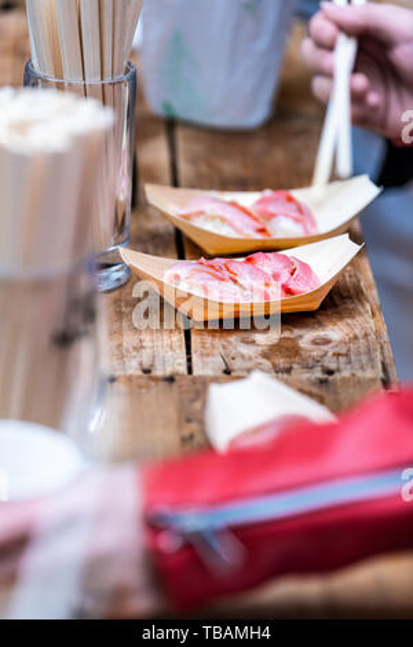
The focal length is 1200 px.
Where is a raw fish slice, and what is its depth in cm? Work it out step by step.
Pixel: (226, 216)
Edge pixels: (187, 204), (267, 230)
Span in pixels = sqrt((267 - 187)^2 + (230 - 204)^2) = 84 px
Physical span ≈ 6.1 cm
Distance = focal length * physical span / span in pixels = 1200 * 6.1 / 84 = 87.1 cm
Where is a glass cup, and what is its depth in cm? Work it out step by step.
Pixel: (110, 168)
Edge pixels: (99, 83), (121, 284)
Span in pixels = sqrt((121 - 99)^2 + (284 - 83)^2) = 202 px
Physical span ≈ 13.6 cm
Distance = focal length * physical span / span in pixels = 1200 * 13.6 / 202 = 80.8 cm
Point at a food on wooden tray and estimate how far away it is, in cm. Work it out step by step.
Pixel: (244, 278)
Edge pixels: (164, 278), (317, 277)
Span in pixels = sqrt((317 - 164)^2 + (278 - 277)^2) = 153 px
Physical span ≈ 10.0 cm
Distance = focal length * physical span / span in pixels = 1200 * 10.0 / 153 = 78.4 cm
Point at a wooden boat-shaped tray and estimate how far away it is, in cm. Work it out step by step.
Pixel: (211, 311)
Edge pixels: (134, 273), (343, 270)
Span in pixels = sqrt((343 - 134)^2 + (273 - 270)^2) = 209 px
Physical span ≈ 13.7 cm
Distance = focal length * physical span / span in pixels = 1200 * 13.7 / 209 = 78.7 cm
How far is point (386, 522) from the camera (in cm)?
58.7
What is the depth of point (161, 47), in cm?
111.0
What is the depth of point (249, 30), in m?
1.097
